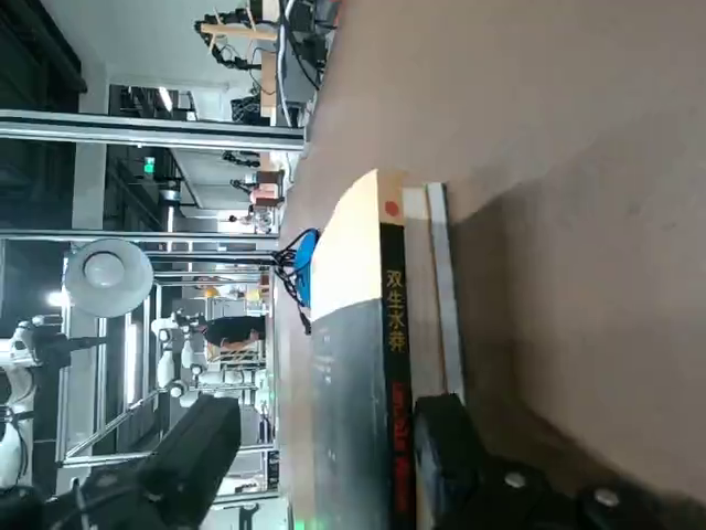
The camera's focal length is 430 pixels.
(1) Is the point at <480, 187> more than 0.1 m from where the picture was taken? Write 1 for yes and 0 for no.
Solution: 1
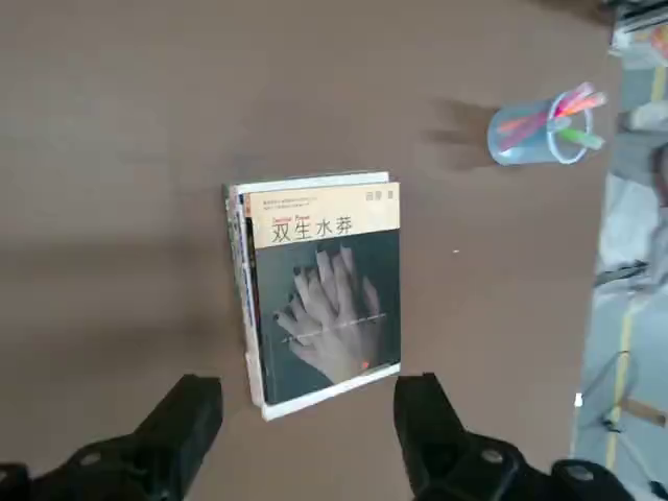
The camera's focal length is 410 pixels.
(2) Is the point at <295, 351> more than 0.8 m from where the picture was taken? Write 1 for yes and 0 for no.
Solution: 0
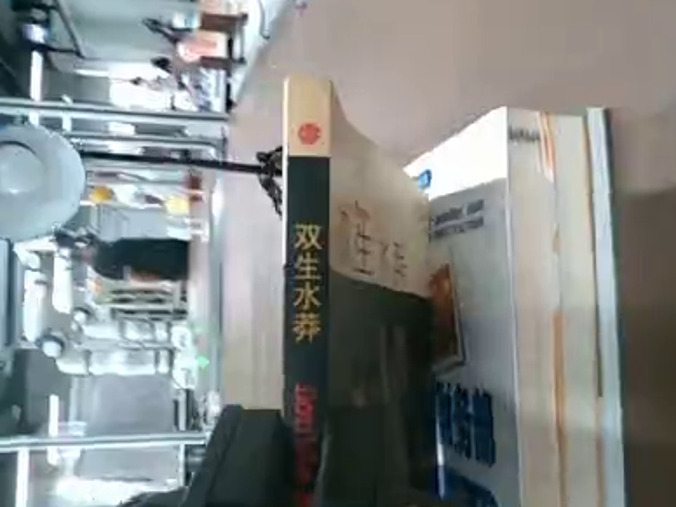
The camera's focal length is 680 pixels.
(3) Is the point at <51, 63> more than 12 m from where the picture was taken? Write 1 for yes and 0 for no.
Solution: 0
